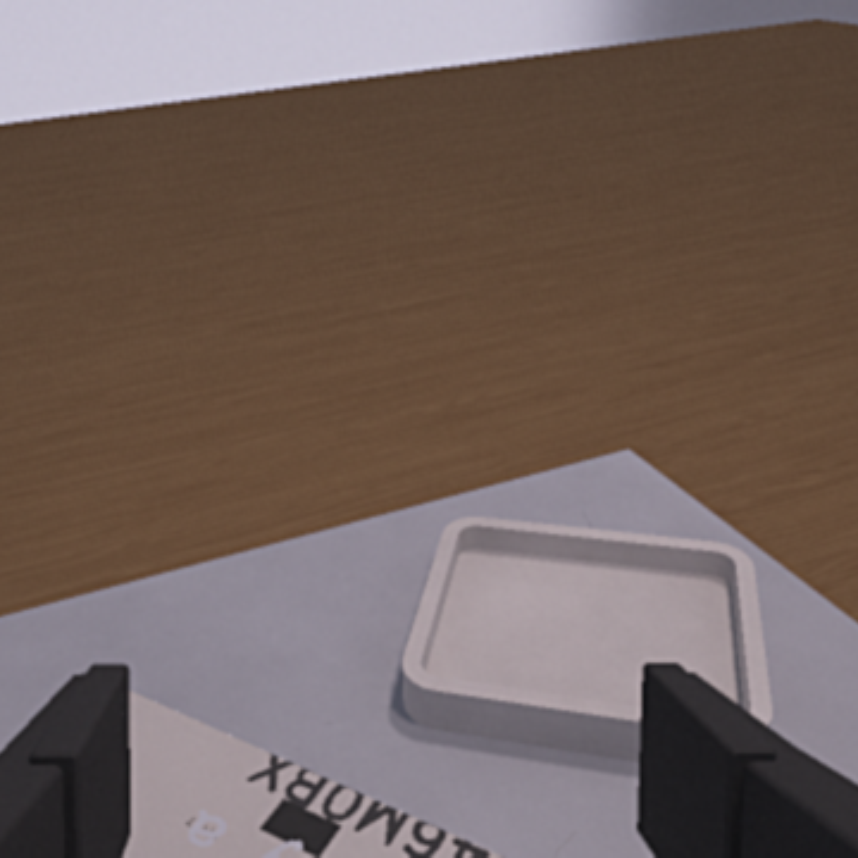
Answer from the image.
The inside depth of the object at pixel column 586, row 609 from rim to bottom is 1.1 centimetres.
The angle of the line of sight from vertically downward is 61 degrees.
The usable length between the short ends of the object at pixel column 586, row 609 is 10.3 centimetres.
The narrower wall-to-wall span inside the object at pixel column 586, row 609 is 8.8 centimetres.
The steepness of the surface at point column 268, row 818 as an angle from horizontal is 0 degrees.
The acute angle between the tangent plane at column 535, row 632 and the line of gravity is 90 degrees.
